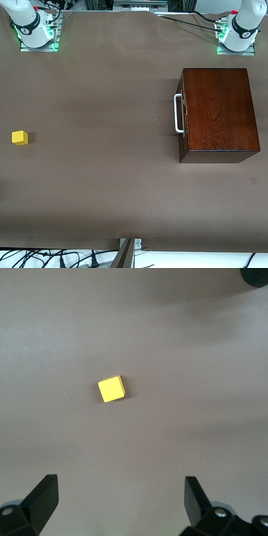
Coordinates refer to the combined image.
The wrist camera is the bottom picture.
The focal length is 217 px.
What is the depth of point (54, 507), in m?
0.146
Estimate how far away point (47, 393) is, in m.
0.550
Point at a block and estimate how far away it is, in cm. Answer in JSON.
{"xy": [111, 388], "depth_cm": 49.7}
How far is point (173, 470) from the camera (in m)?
0.594
